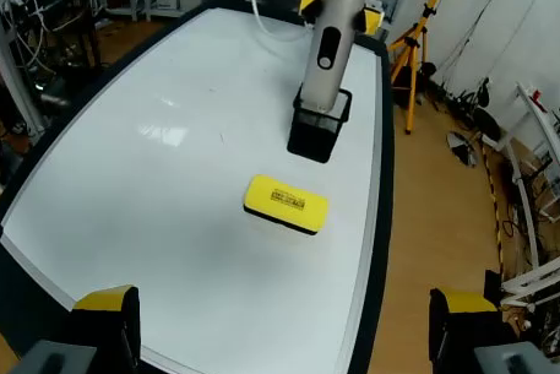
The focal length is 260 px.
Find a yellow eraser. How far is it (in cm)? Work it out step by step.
Pixel: (276, 201)
Opposite edges: (248, 190), (325, 219)
Size in pixels = √((325 − 248)² + (219 − 190)²) = 82 px
Physical size ≈ 10.9 cm
Depth = focal length × physical size ÷ size in pixels = 260 × 10.9 ÷ 82 = 34.6 cm
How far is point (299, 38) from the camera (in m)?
0.661
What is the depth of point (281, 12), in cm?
76.3
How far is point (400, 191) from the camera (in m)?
1.460
